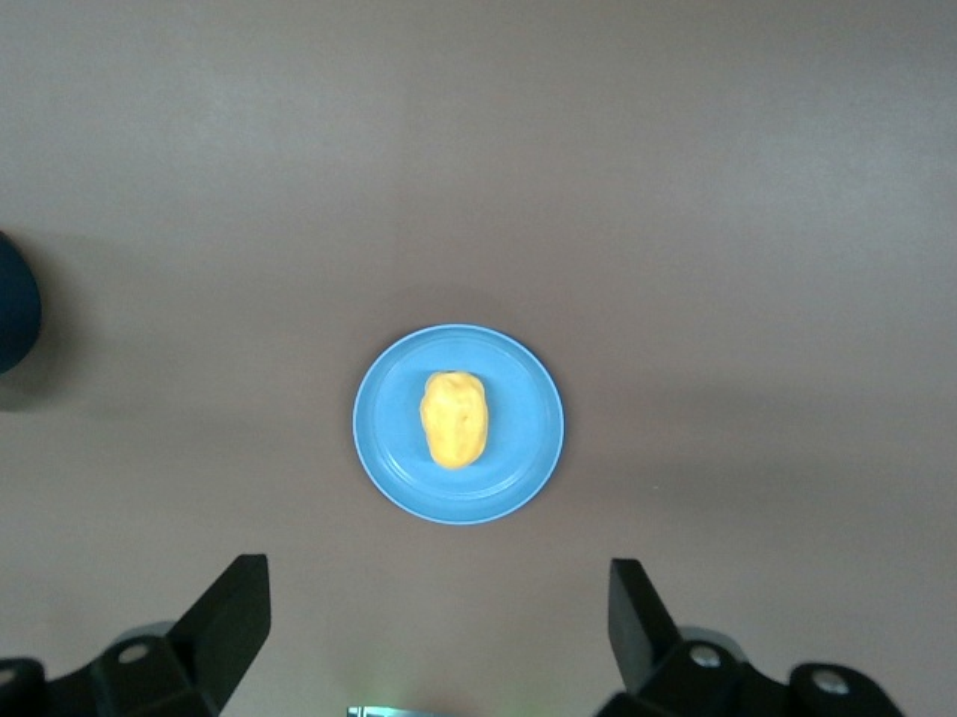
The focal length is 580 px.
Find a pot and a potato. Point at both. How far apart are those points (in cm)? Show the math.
Pot: pixel (12, 320), depth ≈ 52.1 cm
Potato: pixel (456, 420), depth ≈ 51.3 cm
Gap across the image ≈ 41.4 cm
Depth gap = 52.1 − 51.3 = 0.8 cm
Straight-line distance = √(gap across the image² + depth gap²) = √(41.4² + 0.8²) = 41.4 cm
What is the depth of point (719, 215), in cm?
51.7
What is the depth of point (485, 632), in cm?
62.1
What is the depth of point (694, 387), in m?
0.553
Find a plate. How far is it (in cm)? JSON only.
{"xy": [531, 450], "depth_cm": 56.8}
